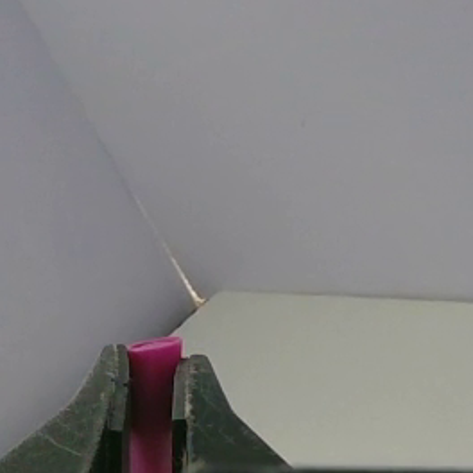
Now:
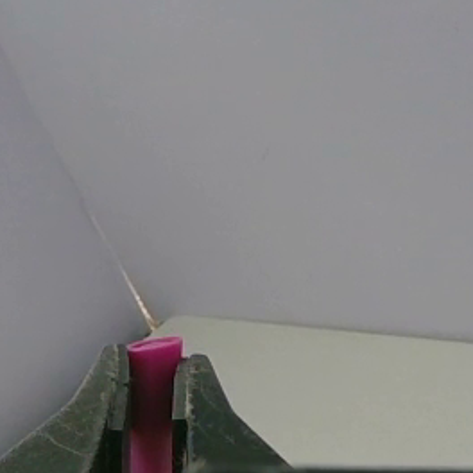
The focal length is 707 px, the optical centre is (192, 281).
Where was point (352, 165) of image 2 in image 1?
[393, 128]
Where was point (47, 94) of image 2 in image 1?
[85, 74]
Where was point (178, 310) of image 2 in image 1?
[224, 286]
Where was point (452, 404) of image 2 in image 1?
out of view
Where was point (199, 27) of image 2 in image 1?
out of view
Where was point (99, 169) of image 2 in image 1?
[139, 147]
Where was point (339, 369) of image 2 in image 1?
[387, 339]
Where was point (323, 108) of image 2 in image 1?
[361, 70]
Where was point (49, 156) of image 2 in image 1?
[89, 137]
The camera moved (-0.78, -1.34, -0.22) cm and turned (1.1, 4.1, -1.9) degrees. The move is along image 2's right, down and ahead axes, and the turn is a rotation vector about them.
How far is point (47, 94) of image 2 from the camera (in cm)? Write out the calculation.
Match in image 1: (85, 74)
Lens distortion: small
With the camera's turn undone = (85, 74) rotated by (-1.1, -4.1, 1.9) degrees = (40, 82)
Shift in y = 82 − 94 = -12 px
Pixels from centre = 82 − 281 = -199 px
Depth = (focal length × move down − pixels from centre × move ahead) ÷ shift = (707 × (-1.34) − (-199) × (-0.22)) ÷ (-12) = (-947.38 − 43.78) ÷ (-12) = -991.16 ÷ (-12) = 82.6 cm
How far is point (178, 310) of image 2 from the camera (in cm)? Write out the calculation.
Match in image 1: (224, 286)
Lens distortion: small
With the camera's turn undone = (224, 286) rotated by (-1.1, -4.1, 1.9) degrees = (173, 300)
Shift in y = 300 − 310 = -10 px
Pixels from centre = 300 − 281 = 19 px
Depth = (focal length × move down − pixels from centre × move ahead) ÷ shift = (707 × (-1.34) − 19 × (-0.22)) ÷ (-10) = (-947.38 − (-4.18)) ÷ (-10) = -943.2 ÷ (-10) = 94.3 cm
